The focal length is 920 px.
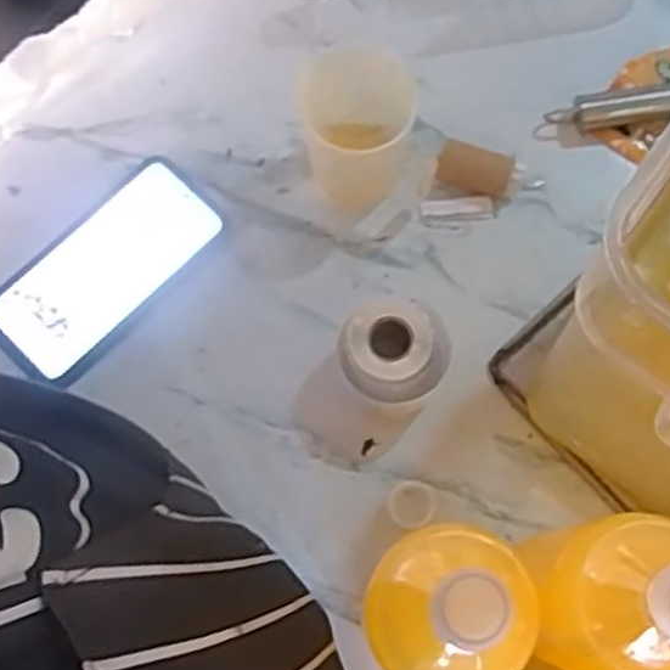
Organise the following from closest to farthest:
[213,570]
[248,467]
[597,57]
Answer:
1. [213,570]
2. [248,467]
3. [597,57]

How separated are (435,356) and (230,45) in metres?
0.29

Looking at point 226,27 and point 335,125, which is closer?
point 335,125

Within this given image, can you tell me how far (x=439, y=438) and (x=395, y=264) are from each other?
12.6cm

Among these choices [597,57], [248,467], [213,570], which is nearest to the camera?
[213,570]

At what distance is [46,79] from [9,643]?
528mm

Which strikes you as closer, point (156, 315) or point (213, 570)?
point (213, 570)

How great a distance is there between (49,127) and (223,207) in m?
0.14

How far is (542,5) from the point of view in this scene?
678 millimetres

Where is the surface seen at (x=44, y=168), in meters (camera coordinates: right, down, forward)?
(-0.206, -0.118, 0.670)

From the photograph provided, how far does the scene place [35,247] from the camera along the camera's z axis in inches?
25.37

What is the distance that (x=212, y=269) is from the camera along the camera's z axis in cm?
63.9

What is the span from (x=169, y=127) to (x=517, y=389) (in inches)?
12.32

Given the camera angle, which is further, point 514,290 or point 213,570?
point 514,290

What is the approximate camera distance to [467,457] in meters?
0.60

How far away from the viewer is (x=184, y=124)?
0.68 meters

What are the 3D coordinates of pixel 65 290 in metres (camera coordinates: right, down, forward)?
(-0.181, -0.030, 0.632)

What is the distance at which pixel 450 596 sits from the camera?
1.082 ft

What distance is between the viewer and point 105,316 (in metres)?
0.63

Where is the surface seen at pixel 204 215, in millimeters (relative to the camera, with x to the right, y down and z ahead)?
(-90, -83, 647)

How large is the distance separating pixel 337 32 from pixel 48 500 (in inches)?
20.74

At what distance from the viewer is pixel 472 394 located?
2.020ft

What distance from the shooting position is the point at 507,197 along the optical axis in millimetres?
651
